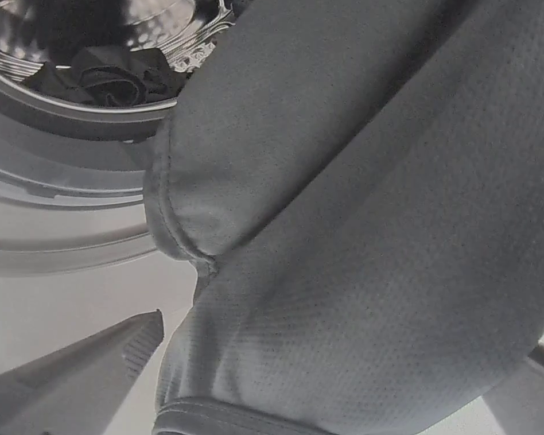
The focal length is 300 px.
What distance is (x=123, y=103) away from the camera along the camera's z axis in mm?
237

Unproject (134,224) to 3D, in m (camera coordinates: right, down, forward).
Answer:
(-0.105, 0.007, 0.222)

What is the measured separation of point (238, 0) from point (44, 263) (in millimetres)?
446

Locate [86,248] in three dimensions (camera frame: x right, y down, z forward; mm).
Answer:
(-134, 26, 202)

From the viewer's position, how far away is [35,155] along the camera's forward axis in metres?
0.133

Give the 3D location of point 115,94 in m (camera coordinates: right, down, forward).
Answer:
(-0.141, -0.103, 0.233)

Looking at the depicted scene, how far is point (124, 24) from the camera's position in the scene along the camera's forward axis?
35.0cm

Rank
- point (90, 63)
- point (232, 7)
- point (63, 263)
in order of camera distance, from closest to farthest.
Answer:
point (63, 263), point (90, 63), point (232, 7)

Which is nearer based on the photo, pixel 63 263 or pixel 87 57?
pixel 63 263

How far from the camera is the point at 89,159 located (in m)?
0.174

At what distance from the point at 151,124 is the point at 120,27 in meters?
0.247

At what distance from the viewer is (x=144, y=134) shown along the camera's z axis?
0.776 feet

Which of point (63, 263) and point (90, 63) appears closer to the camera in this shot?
point (63, 263)

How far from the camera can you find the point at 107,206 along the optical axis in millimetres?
187

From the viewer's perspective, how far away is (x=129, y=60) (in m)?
0.282

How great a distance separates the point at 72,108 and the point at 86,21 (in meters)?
0.239

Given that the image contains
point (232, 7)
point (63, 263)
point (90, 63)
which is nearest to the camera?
point (63, 263)

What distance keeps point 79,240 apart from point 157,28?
1.184 feet

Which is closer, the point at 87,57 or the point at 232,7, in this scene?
the point at 87,57

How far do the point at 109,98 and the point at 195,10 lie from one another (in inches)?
10.76

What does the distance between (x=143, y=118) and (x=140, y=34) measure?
25.4cm

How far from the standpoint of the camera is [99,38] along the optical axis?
0.346 m

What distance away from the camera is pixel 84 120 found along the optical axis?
19.5 cm
